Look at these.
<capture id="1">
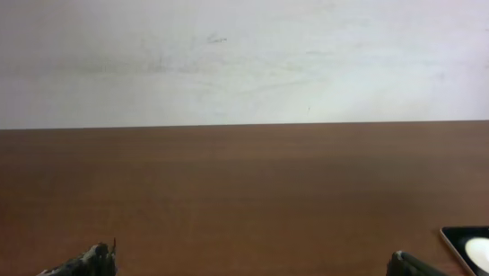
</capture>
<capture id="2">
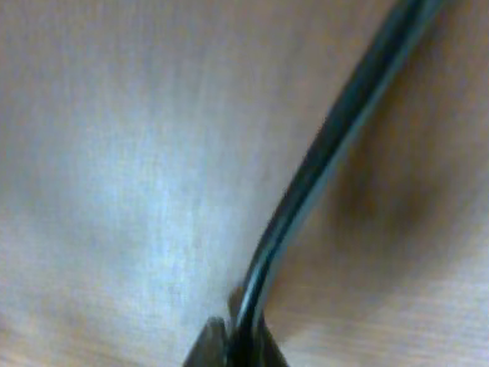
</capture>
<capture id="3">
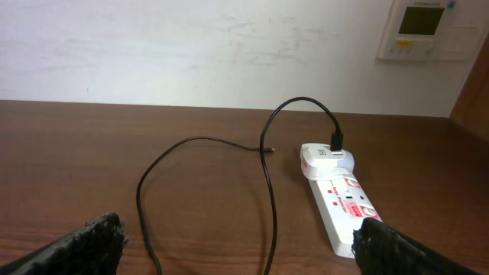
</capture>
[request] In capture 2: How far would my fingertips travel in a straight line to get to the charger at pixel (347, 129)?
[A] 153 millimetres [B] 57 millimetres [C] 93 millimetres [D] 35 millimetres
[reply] [B]
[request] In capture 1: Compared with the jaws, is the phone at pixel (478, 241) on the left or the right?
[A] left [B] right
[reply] [B]
